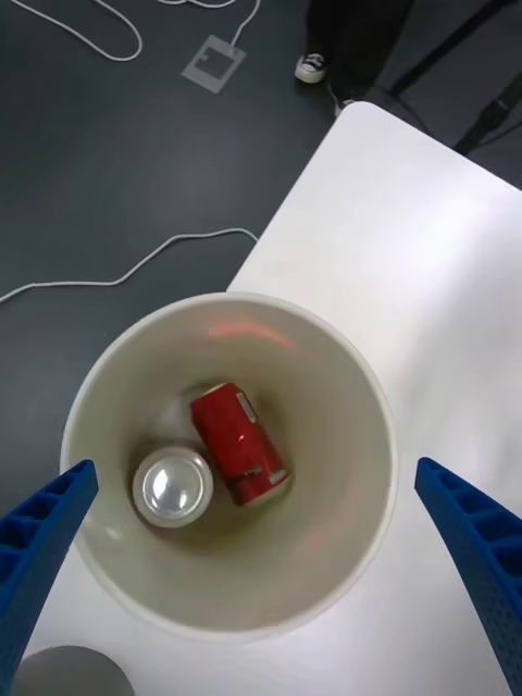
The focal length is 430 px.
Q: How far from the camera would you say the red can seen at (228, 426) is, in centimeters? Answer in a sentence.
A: The depth is 42.2 cm.
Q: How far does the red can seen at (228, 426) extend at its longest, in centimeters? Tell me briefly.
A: Looks like 11.8 cm.
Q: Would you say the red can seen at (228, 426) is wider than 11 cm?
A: nope
